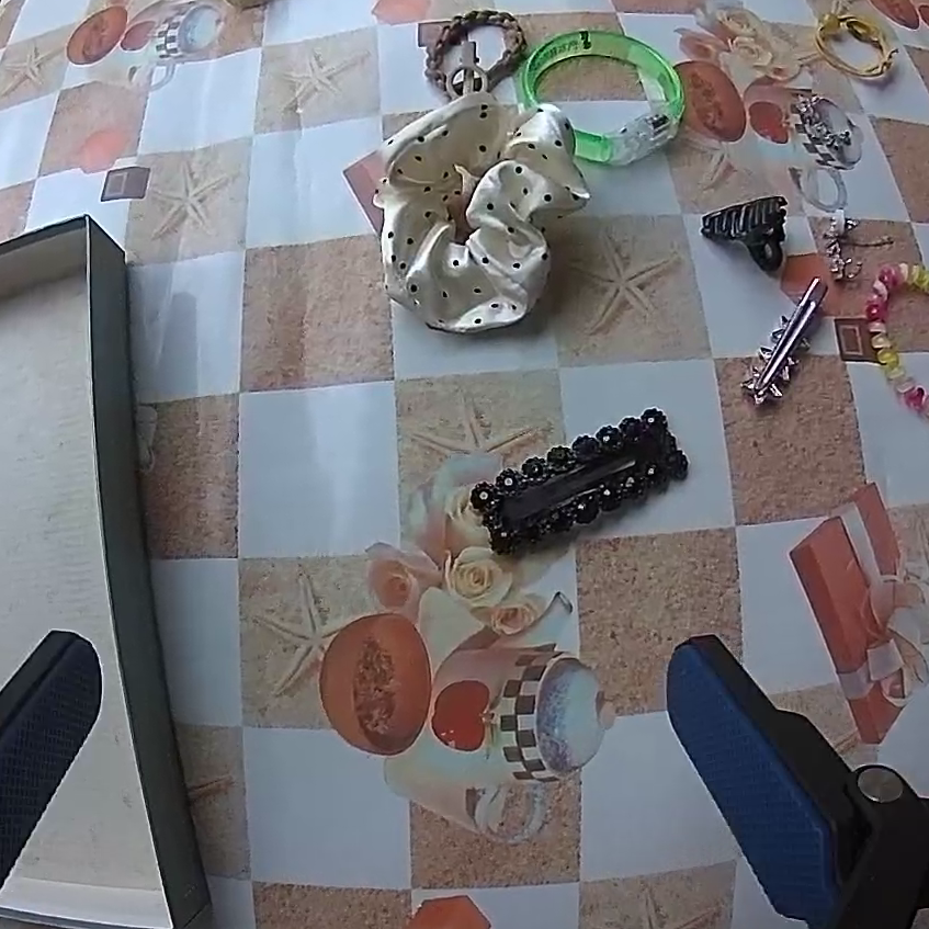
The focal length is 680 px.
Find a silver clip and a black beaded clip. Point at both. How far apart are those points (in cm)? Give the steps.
Silver clip: at (778, 354), depth ≈ 23.7 cm
Black beaded clip: at (558, 493), depth ≈ 24.3 cm
Offset in the image plane ≈ 10.9 cm
Depth offset = 24.3 - 23.7 = 0.6 cm
Distance = √(offset in the image plane² + depth offset²) = √(10.9² + 0.6²) = 10.9 cm
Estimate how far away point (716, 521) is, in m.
0.237
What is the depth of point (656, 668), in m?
0.229
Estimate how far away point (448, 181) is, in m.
0.251
